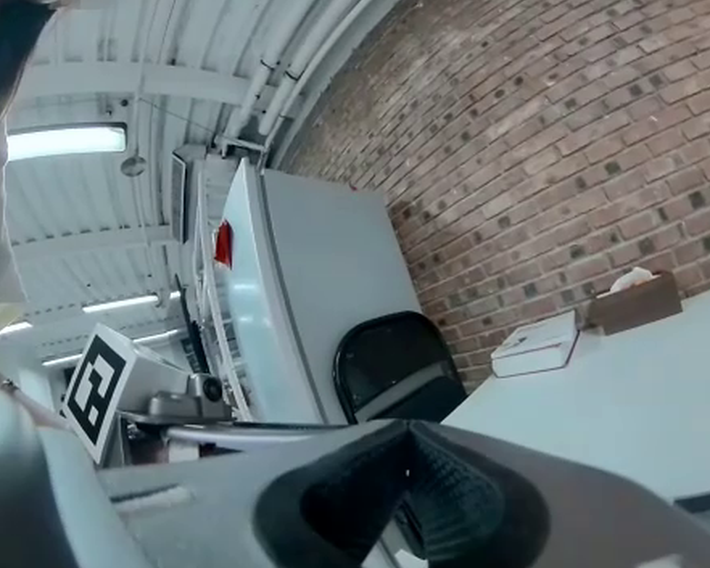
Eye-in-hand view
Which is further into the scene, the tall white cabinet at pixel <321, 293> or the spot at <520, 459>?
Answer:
The tall white cabinet at pixel <321, 293> is deeper.
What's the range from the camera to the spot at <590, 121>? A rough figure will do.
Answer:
The camera is 43 cm from the spot at <590, 121>.
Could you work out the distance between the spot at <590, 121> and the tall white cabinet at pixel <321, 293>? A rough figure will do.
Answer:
Just about 93 cm.
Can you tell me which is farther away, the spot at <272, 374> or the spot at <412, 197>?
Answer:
The spot at <412, 197> lies farther out.
